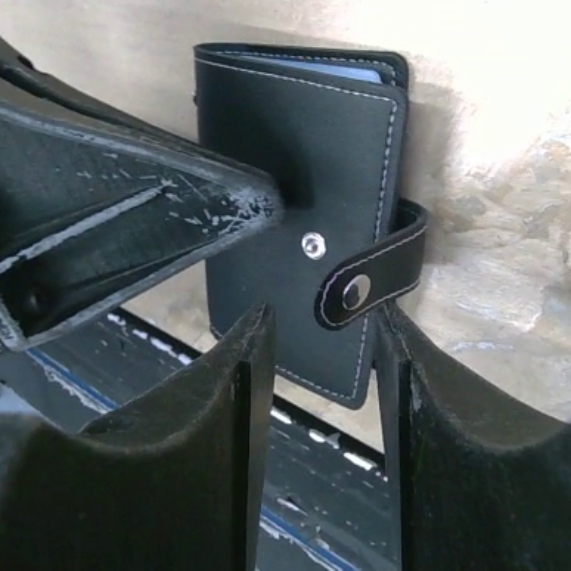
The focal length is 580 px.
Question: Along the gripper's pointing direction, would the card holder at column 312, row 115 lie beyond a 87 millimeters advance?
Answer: no

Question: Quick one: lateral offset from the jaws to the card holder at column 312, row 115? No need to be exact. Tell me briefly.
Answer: From here, 4 millimeters left.

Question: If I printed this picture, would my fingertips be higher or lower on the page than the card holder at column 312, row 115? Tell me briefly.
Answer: In the picture, the fingertips appear lower than the card holder at column 312, row 115.

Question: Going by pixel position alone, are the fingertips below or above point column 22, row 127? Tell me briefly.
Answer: The fingertips appear below point column 22, row 127 in the picture.

